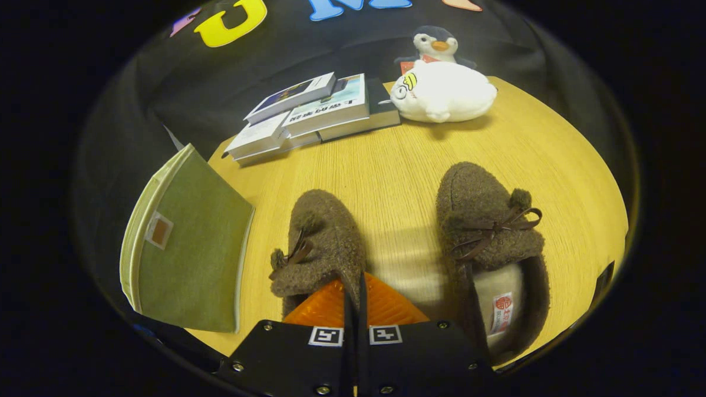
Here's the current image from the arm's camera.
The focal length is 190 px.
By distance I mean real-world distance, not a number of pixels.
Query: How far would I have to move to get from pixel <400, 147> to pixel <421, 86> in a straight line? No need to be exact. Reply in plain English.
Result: Straight-line distance, pixel <400, 147> to pixel <421, 86>: 0.13 meters.
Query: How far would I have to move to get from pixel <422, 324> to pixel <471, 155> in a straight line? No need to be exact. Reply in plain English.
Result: Straight-line distance, pixel <422, 324> to pixel <471, 155>: 0.27 meters.
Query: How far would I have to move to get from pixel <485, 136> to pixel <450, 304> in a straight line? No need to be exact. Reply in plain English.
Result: Straight-line distance, pixel <485, 136> to pixel <450, 304>: 0.30 meters.
